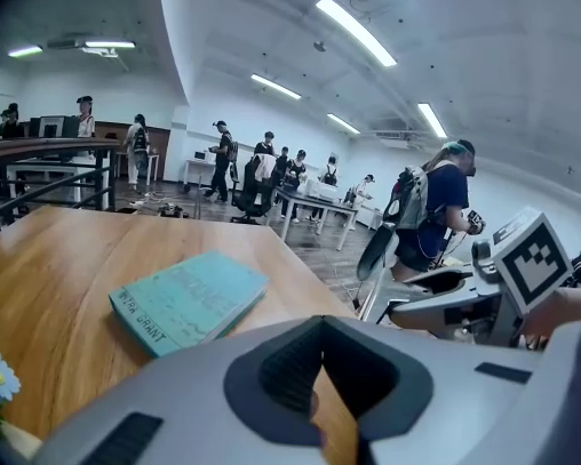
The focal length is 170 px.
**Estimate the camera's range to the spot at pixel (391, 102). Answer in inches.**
Approximately 111.6 inches

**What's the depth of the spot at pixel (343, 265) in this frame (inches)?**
Approximately 94.1 inches

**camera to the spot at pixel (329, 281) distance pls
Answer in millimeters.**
Approximately 1912 millimeters

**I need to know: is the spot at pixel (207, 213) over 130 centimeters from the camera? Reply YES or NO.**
YES

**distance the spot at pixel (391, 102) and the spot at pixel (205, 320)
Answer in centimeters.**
Approximately 460.8 centimeters

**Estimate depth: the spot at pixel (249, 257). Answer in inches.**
Approximately 20.0 inches

